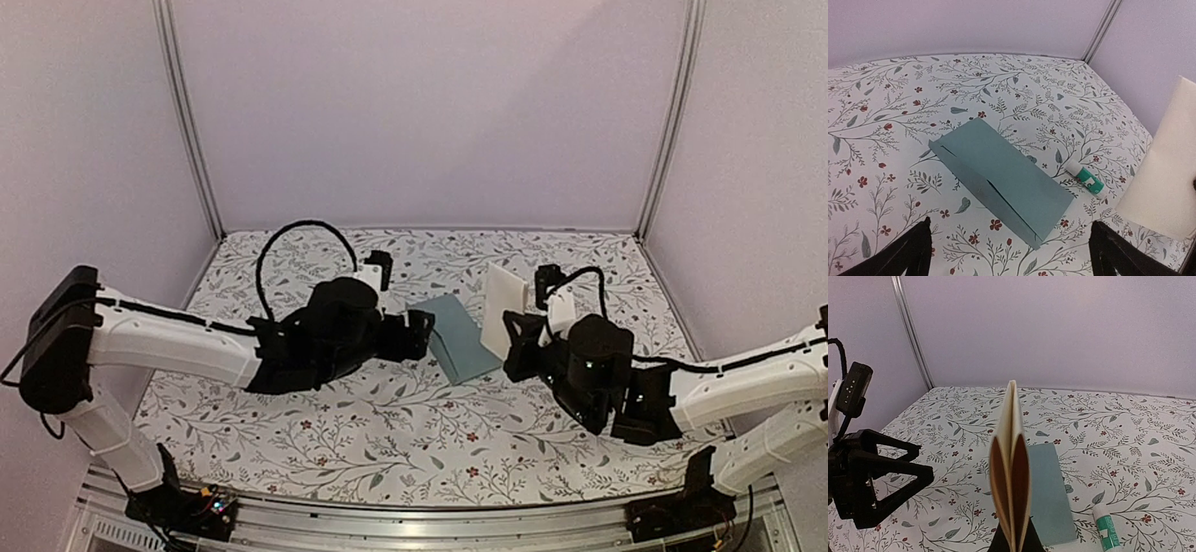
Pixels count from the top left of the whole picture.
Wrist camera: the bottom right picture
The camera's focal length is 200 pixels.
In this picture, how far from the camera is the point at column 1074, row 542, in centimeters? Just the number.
23.1

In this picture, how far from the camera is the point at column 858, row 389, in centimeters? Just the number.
14.7

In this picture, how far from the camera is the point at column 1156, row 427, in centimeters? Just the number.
37.5

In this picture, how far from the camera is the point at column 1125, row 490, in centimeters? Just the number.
27.7

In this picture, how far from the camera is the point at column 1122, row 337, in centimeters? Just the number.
45.6

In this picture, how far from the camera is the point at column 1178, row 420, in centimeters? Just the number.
37.0

